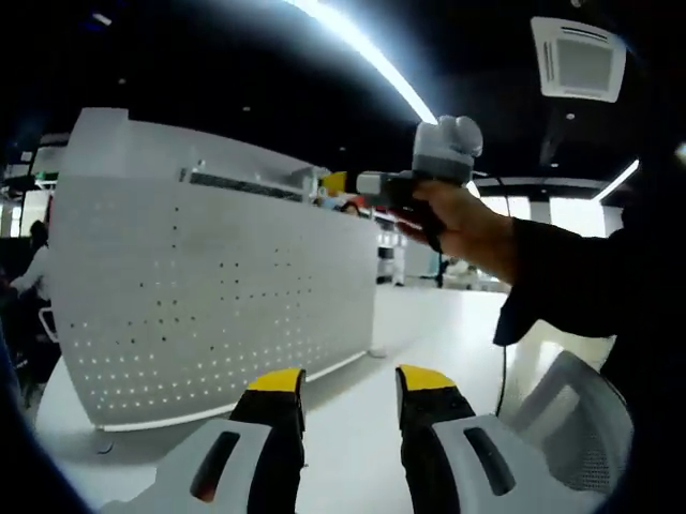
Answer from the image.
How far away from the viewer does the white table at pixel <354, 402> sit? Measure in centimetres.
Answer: The white table at pixel <354, 402> sits about 37.4 cm away.
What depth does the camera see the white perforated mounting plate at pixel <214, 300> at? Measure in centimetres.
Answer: I'd estimate 29.8 cm.
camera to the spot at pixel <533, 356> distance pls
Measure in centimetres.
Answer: Looks like 46.5 cm.
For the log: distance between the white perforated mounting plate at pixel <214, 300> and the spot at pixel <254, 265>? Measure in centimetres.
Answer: My estimate is 8.8 cm.
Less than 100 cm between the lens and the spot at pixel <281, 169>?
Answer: no
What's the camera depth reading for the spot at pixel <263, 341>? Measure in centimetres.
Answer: 36.4 cm, roughly.
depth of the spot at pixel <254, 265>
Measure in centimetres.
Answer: Somewhere near 35.0 cm.
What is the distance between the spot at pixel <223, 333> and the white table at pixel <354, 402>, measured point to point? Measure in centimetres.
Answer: Somewhere around 26.6 cm.
